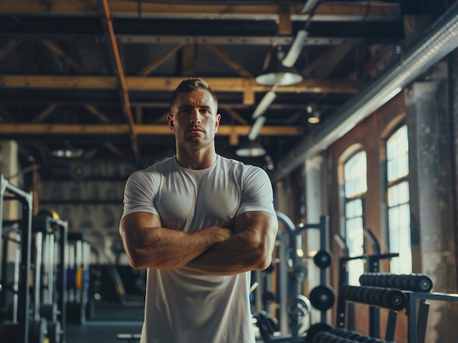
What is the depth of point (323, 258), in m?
5.379
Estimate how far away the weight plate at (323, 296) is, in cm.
519.5
